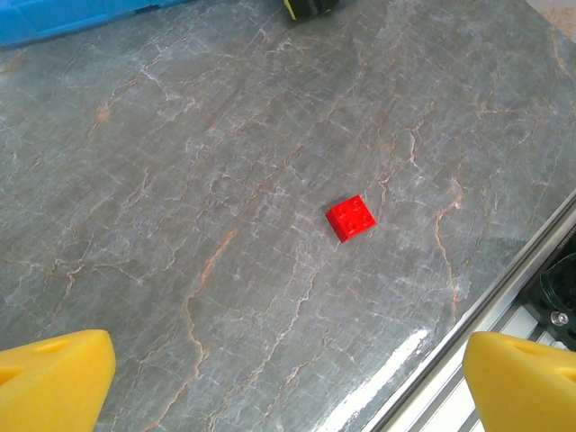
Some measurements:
| gripper approach offset of the red lego at (351, 218) | 217 mm. |
| side shift to align with the red lego at (351, 218) | Right by 56 mm. |
